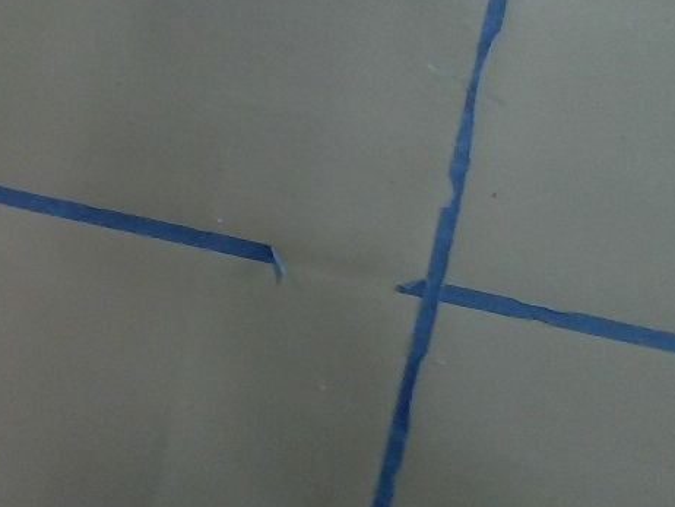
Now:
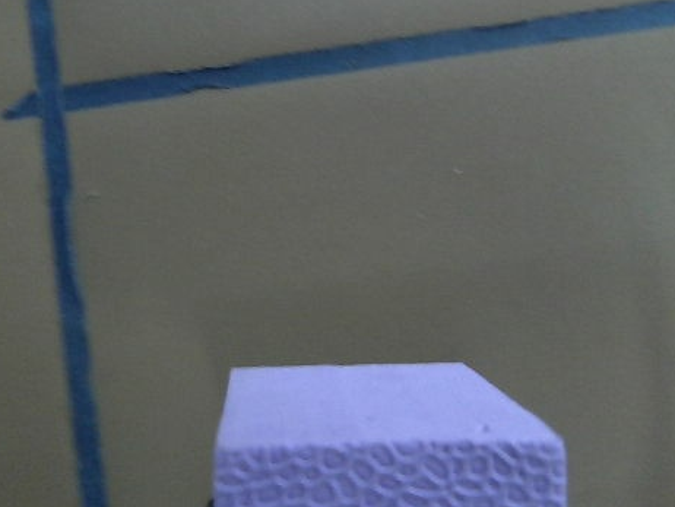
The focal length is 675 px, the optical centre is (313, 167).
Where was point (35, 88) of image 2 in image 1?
[426, 278]
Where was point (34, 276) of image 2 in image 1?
[383, 399]
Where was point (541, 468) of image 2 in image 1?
out of view
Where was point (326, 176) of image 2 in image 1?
[596, 410]
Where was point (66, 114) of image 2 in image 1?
[440, 303]
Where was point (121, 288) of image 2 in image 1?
[437, 429]
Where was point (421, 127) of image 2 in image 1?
[670, 403]
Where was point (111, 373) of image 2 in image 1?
[412, 478]
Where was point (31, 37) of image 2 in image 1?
[434, 243]
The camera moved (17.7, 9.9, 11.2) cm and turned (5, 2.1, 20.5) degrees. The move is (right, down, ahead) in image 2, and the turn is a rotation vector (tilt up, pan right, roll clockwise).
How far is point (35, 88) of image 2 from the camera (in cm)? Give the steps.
Match in image 1: (426, 278)
Lens distortion: small
Without the rotation = (426, 278) rotated by (-5, -2.1, -20.5) degrees = (445, 294)
Disparity in x = 445 - 35 = 410 px
Pixels from centre = 445 - 313 = 132 px
Depth = (focal length · move right - pixels from centre · move ahead) / disparity = (675 · 17.7 - 132 · 11.2) / 410 = (11947.5 - 1478.4) / 410 = 10469.1 / 410 = 25.5 cm
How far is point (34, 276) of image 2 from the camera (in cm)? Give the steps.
Match in image 1: (383, 399)
Lens distortion: small
Without the rotation = (383, 399) rotated by (-5, -2.1, -20.5) degrees = (450, 428)
Disparity in x = 450 - 34 = 416 px
Pixels from centre = 450 - 313 = 137 px
Depth = (focal length · move right - pixels from centre · move ahead) / disparity = (675 · 17.7 - 137 · 11.2) / 416 = (11947.5 - 1534.4) / 416 = 10413.1 / 416 = 25.0 cm
